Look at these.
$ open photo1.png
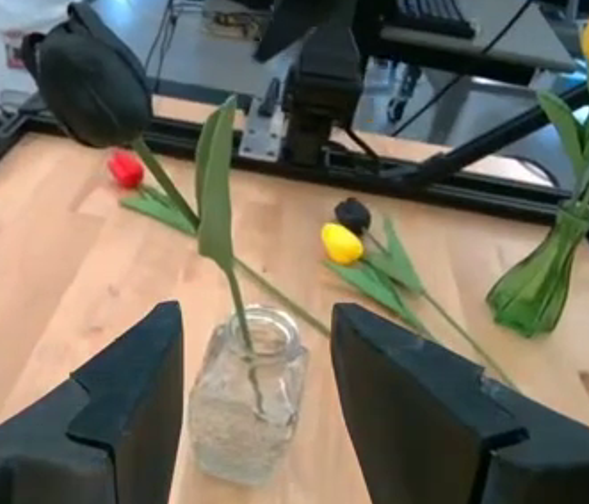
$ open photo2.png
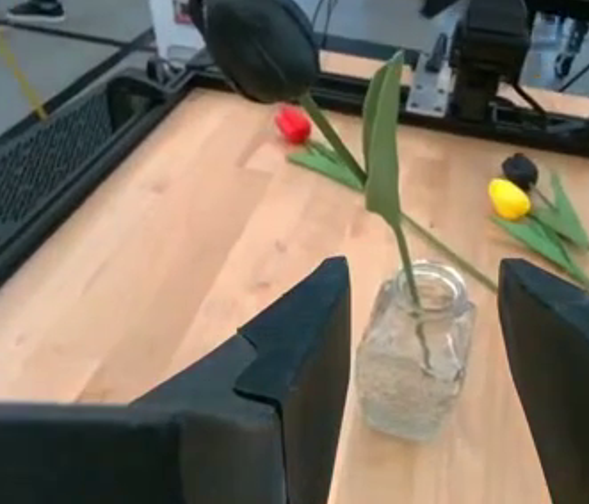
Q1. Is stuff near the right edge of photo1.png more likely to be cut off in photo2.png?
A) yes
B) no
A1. A)

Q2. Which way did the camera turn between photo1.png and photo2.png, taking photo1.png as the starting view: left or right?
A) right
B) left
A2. B)

